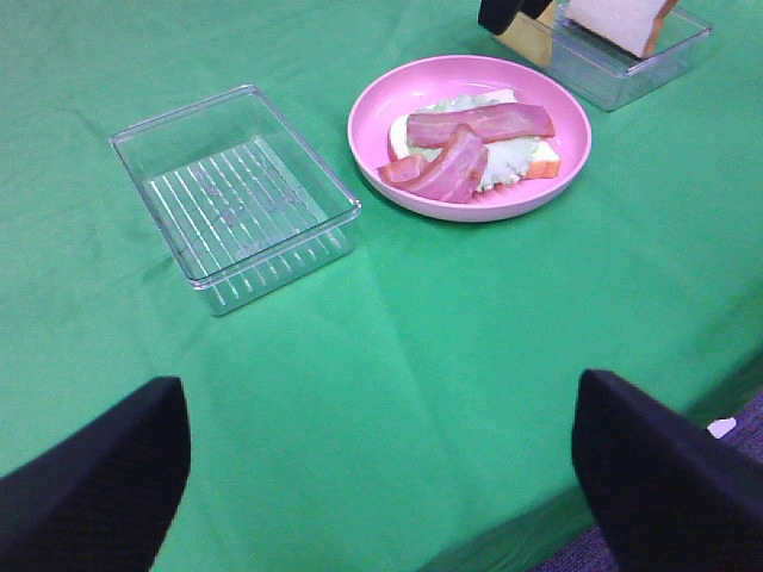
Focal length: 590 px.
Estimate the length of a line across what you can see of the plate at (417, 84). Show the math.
Physical size ≈ 20.7 cm
Edges: (348, 138), (590, 138)
Apparent size = 590 − 348 = 242 px
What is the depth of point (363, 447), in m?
0.364
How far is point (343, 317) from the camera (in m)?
0.426
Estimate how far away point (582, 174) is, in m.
0.516
